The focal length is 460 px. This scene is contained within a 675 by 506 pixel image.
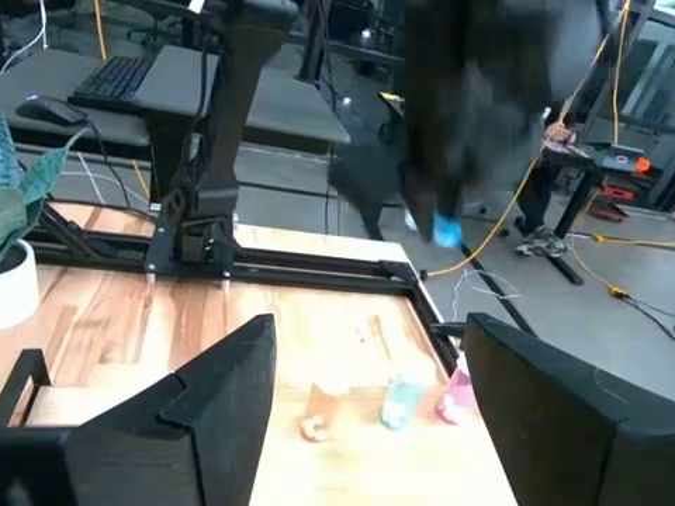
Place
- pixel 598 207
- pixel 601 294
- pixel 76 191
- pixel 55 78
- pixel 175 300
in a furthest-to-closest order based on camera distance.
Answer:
pixel 598 207
pixel 601 294
pixel 55 78
pixel 76 191
pixel 175 300

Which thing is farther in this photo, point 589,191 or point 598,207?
point 598,207

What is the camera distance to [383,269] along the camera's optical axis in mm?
811

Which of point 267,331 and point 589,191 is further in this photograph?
point 589,191

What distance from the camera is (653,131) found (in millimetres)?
4185

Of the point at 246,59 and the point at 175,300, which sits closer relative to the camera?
the point at 246,59

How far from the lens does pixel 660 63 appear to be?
383.2 cm

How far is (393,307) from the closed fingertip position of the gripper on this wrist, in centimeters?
65.3

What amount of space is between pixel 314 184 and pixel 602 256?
7.215 ft

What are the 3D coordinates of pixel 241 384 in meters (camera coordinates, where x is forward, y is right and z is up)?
(0.076, -0.016, -0.022)

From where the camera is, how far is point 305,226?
2.605 meters

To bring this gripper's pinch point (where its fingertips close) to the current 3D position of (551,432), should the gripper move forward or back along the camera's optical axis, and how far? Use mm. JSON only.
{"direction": "back", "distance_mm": 37}

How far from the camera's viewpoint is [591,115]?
145.12 inches

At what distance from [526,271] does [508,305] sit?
1.757 ft

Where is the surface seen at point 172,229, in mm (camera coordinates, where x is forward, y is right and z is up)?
(731, -267, 38)

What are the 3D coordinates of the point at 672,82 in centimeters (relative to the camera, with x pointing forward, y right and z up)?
(394.6, 294.1, 149.9)

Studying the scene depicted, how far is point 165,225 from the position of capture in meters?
0.738

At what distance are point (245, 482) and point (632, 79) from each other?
4.826 meters

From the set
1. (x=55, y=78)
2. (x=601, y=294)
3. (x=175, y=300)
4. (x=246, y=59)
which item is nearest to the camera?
(x=246, y=59)

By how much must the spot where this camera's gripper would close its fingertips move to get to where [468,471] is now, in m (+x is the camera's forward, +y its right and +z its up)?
(0.227, 0.088, -0.144)

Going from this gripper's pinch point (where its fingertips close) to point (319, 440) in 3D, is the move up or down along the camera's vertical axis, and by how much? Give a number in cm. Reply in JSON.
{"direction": "down", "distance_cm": 11.7}

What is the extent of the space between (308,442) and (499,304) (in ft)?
7.650

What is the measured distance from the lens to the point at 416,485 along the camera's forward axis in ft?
1.036

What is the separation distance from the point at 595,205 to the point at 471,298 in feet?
7.930

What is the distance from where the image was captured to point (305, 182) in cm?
313.3

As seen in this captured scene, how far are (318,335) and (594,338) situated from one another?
2.263 m

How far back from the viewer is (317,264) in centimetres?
77.7
